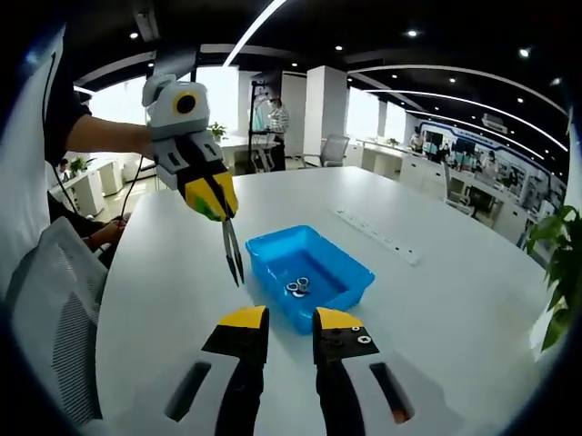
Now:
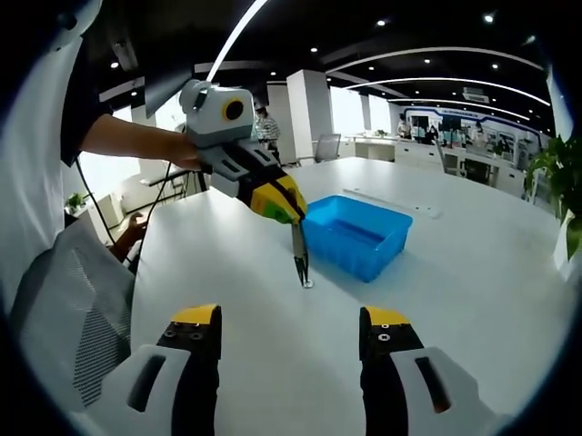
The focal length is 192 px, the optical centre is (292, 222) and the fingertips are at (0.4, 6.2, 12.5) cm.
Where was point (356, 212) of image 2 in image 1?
[322, 250]
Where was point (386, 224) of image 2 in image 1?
[347, 274]
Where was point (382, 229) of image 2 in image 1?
[343, 276]
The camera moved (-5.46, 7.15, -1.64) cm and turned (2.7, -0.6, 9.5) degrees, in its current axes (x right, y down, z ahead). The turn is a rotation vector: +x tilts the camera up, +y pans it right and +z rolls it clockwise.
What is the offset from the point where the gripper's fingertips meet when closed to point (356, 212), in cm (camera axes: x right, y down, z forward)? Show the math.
In image 1: (322, 250)
Lens distortion: small
Without the rotation = (322, 250) rotated by (-2.7, 0.6, -9.5) degrees = (329, 254)
Disparity in y = 254 - 212 = 42 px
Pixels from centre = 254 - 222 = 32 px
Depth = (focal length * move down - pixels from centre * move ahead) / disparity = (192 * 7.15 - 32 * (-1.64)) / 42 = (1372.8 - (-52.48)) / 42 = 1425.28 / 42 = 33.9 cm
Right of the camera ~ 11.8 cm
Down from the camera ~ -1.9 cm
From the fingertips = (right, down, depth) - fingertips = (11.8, -1.9, 33.9) - (0.4, 6.2, 12.5) = (11.4, -8.1, 21.4) cm
Would closing now pinch that exact spot? no
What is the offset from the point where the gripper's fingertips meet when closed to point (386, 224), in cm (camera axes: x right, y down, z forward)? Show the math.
In image 1: (347, 274)
Lens distortion: small
Without the rotation = (347, 274) rotated by (-2.7, 0.6, -9.5) degrees = (359, 274)
Disparity in y = 274 - 224 = 50 px
Pixels from centre = 274 - 222 = 52 px
Depth = (focal length * move down - pixels from centre * move ahead) / disparity = (192 * 7.15 - 52 * (-1.64)) / 50 = (1372.8 - (-85.28)) / 50 = 1458.08 / 50 = 29.2 cm
Right of the camera ~ 15.5 cm
Down from the camera ~ 0.4 cm
From the fingertips = (right, down, depth) - fingertips = (15.5, 0.4, 29.2) - (0.4, 6.2, 12.5) = (15.1, -5.8, 16.7) cm
Would closing now pinch that exact spot? no
